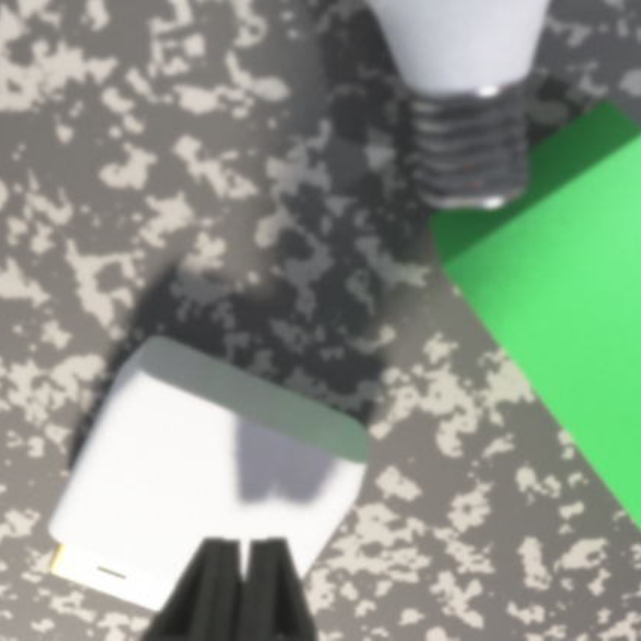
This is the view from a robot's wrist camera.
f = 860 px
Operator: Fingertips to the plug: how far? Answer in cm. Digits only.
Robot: 1.6
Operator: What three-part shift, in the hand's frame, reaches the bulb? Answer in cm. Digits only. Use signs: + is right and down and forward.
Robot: (2.5, -7.1, -0.1)
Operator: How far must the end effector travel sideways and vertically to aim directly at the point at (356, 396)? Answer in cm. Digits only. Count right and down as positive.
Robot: (1.5, -1.5)
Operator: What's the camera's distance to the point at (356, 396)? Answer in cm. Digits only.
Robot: 13.1
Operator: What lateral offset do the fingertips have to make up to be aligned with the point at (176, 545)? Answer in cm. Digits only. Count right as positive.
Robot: -1.1
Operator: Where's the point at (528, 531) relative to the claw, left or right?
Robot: right
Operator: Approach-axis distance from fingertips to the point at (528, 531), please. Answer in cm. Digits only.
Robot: 2.3
